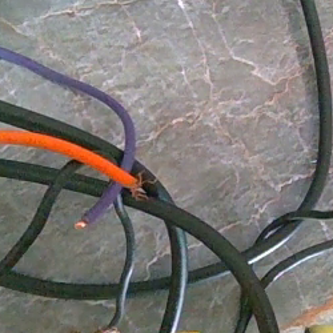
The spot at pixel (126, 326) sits 4.5 in from the camera.
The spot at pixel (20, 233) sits 4.4 in from the camera.
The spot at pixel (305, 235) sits 4.9 in from the camera.
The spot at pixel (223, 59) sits 4.8 in from the camera.
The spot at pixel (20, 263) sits 4.4 in from the camera.
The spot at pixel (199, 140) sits 4.7 in from the camera.
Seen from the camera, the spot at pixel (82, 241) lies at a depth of 4.5 in.
